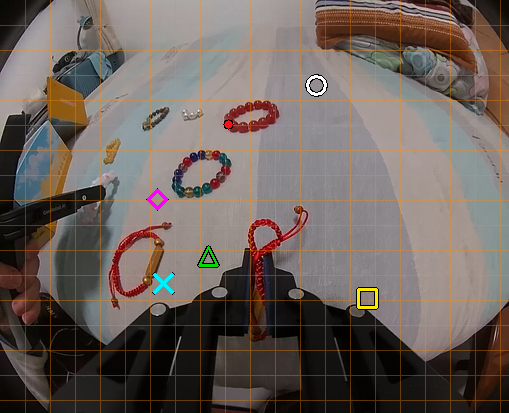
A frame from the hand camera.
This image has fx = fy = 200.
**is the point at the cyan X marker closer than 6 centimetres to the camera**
no

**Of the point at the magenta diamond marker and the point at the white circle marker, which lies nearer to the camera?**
point at the magenta diamond marker

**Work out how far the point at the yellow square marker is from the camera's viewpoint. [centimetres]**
12.6

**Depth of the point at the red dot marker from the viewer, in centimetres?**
24.4

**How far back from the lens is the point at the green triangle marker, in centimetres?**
15.7

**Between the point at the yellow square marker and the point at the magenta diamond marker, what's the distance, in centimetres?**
22.4

